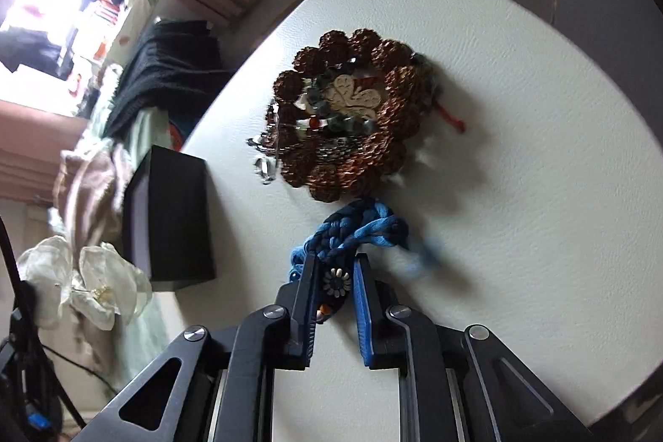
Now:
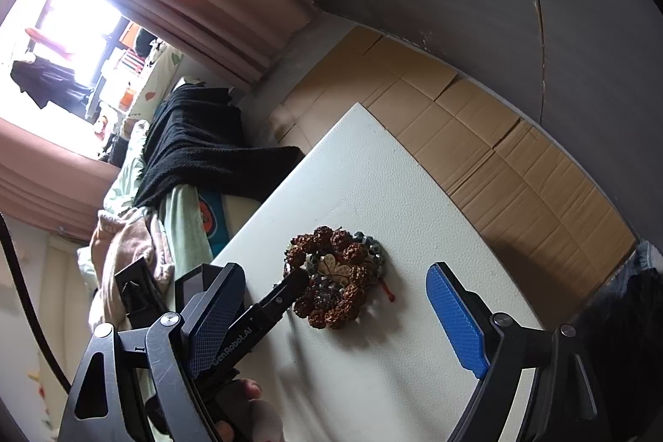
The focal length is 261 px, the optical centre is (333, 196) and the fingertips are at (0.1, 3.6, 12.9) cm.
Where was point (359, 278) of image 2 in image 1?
[406, 81]
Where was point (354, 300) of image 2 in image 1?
[400, 123]
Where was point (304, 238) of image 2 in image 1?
[301, 54]
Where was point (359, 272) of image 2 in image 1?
[405, 73]
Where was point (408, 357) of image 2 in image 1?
[505, 234]
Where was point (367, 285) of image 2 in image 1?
[419, 99]
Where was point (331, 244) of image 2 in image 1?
[349, 50]
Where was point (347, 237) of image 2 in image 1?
[375, 38]
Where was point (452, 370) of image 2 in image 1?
[591, 243]
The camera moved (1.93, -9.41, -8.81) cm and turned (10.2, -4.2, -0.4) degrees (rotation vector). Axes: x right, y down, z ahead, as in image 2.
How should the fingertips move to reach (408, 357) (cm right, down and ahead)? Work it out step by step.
Same point in image 1: (505, 234)
Lens distortion: large, but it mostly cancels out here
With the camera's turn undone = (505, 234) rotated by (-10.2, 4.2, 0.4) degrees = (542, 288)
Disparity in x = 542 - 408 = 134 px
Pixels from centre = 542 - 333 = 209 px
Depth = (focal length * move right - pixels from centre * move ahead) / disparity = (261 * 1.93 - 209 * (-8.81)) / 134 = (503.73 - (-1841.29)) / 134 = 2345.02 / 134 = 17.5 cm
Right of the camera ~ 6.1 cm
Down from the camera ~ 13.0 cm
From the fingertips = (right, down, depth) - fingertips = (6.1, 13.0, 17.5) - (0.1, 3.6, 12.9) = (6.0, 9.4, 4.6) cm
Would closing now pinch that exact spot? no
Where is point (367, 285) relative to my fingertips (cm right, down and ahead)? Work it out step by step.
Same point in image 1: (419, 99)
Lens distortion: small
With the camera's turn undone = (419, 99) rotated by (-10.2, 4.2, 0.4) degrees = (437, 148)
Disparity in y = 148 - 285 = -137 px
Pixels from centre = 148 - 196 = -48 px
Depth = (focal length * move down - pixels from centre * move ahead) / disparity = (261 * (-9.41) - (-48) * (-8.81)) / (-137) = (-2456.01 - 422.88) / (-137) = -2878.89 / (-137) = 21.0 cm
Right of the camera ~ 2.9 cm
Down from the camera ~ 7.5 cm
From the fingertips = (right, down, depth) - fingertips = (2.9, 7.5, 21.0) - (0.1, 3.6, 12.9) = (2.8, 3.9, 8.1) cm
Would closing now pinch that exact spot? no
